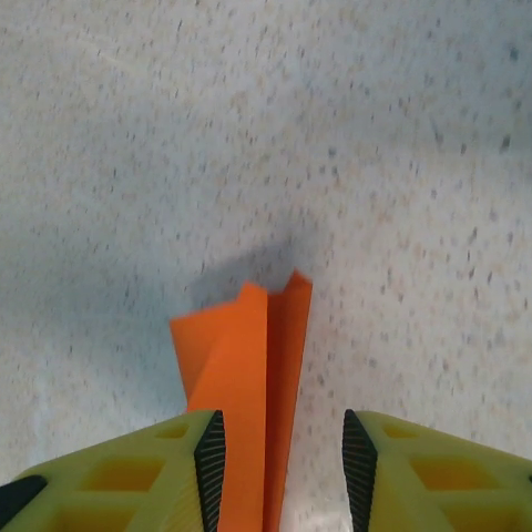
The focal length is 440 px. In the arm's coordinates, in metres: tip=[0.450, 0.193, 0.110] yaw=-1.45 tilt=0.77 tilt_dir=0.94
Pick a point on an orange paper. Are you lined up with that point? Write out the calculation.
Orange paper: at (239, 348)
Where the gripper would land if it went straight down: (427, 362)
Offset right in the image ≈ -0.083 m
Offset up in the image ≈ 0.001 m
Image right, in the arm's axes = (cos(yaw), sin(yaw)) = (cos(-1.45), sin(-1.45)) = (0.121, -0.993)
Image up, in the arm's axes = (-sin(yaw), cos(yaw)) = (0.993, 0.121)
Move = offset right × image right + offset up × image up = -0.083 × (0.121, -0.993) + 0.001 × (0.993, 0.121) = (-0.009, 0.083) m
Goal = tip + move = (0.450, 0.193) + (-0.009, 0.083) = (0.441, 0.276) m
Distance to move = √((-0.009)² + 0.083²) = 0.083 m
Lined up (within 0.02 m)? 0.083 ≥ 0.02, so no
